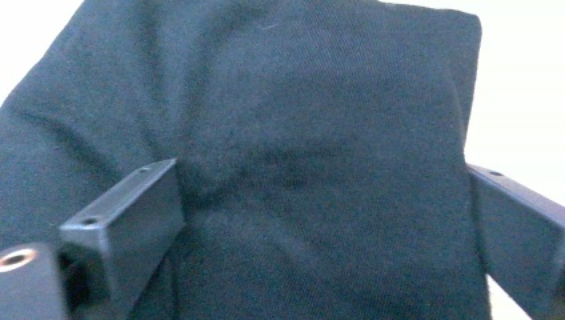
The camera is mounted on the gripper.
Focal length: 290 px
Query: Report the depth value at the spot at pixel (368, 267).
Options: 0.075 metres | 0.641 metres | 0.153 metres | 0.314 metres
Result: 0.075 metres
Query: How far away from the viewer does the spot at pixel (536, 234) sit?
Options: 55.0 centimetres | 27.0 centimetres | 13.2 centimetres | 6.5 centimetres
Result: 6.5 centimetres
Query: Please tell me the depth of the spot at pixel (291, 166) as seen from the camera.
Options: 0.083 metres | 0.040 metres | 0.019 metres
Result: 0.083 metres
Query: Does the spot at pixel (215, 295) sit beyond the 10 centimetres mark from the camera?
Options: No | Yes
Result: No
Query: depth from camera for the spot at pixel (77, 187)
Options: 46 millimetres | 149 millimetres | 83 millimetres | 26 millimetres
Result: 83 millimetres
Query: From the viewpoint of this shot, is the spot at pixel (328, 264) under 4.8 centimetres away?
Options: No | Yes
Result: No
